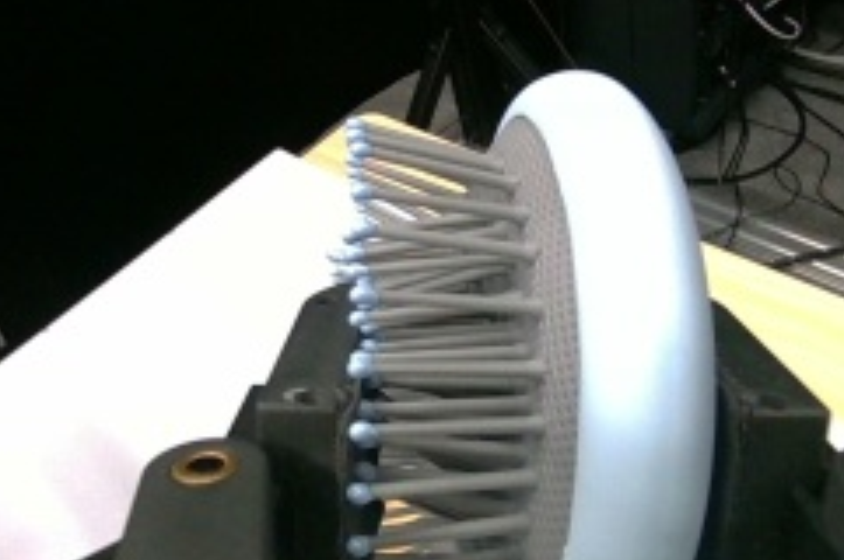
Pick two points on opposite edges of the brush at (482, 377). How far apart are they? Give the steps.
Real size ≈ 3.6 cm
Endpoints: (355, 381), (712, 370)
Size in the image = √((712 − 355)² + (381 − 370)²) = 357 px
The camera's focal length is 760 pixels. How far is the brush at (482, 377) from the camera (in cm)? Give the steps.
Distance from the camera = focal length × real size ÷ size in the image = 760 × 3.6 ÷ 357 = 7.7 cm
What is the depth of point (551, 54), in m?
1.58
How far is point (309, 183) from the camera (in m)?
0.65
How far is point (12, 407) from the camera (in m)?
0.55
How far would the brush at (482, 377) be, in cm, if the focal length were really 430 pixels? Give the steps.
Distance from the camera = focal length × real size ÷ size in the image = 430 × 3.6 ÷ 357 = 4.3 cm
